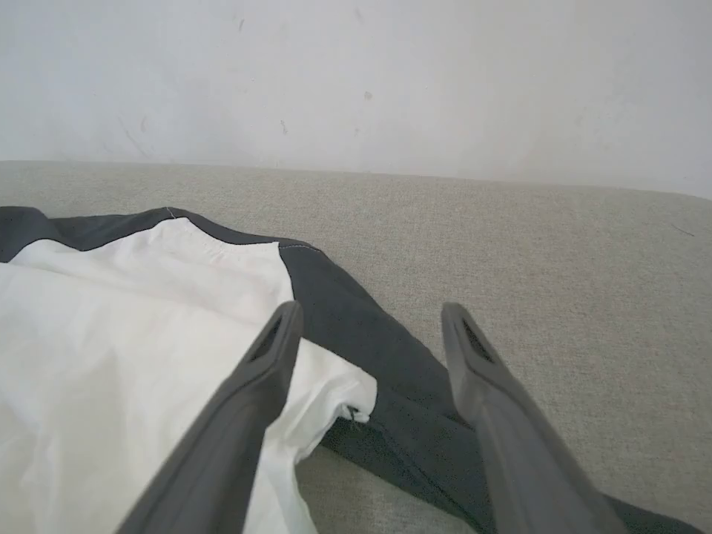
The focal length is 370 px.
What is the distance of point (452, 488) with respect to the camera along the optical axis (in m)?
0.164

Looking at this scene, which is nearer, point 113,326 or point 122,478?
point 122,478

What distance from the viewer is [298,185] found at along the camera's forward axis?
401mm

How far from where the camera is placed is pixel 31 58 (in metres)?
0.529

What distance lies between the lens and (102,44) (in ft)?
1.628

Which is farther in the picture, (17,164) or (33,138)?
(33,138)

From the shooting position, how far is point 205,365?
210 millimetres

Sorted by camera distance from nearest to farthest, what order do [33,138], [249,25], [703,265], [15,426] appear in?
[15,426]
[703,265]
[249,25]
[33,138]

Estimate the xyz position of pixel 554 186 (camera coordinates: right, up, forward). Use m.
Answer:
(0.218, 0.089, 0.394)

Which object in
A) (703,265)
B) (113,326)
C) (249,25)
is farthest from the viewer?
(249,25)

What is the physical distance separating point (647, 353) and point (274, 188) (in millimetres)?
351

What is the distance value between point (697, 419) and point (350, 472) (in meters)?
0.194

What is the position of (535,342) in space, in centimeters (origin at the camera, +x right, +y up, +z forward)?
(11.4, -4.8, 22.9)

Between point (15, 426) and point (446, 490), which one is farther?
point (15, 426)

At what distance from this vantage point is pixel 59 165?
0.480 meters

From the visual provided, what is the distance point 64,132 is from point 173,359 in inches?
24.50

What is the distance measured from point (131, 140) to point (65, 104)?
109 millimetres

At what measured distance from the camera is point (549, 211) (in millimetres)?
350

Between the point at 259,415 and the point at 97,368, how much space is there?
193mm

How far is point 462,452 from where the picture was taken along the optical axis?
0.171 meters

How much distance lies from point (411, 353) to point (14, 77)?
2.447ft

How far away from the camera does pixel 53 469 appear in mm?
181

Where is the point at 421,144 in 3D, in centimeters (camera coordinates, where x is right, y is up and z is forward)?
(9.1, 17.3, 51.4)
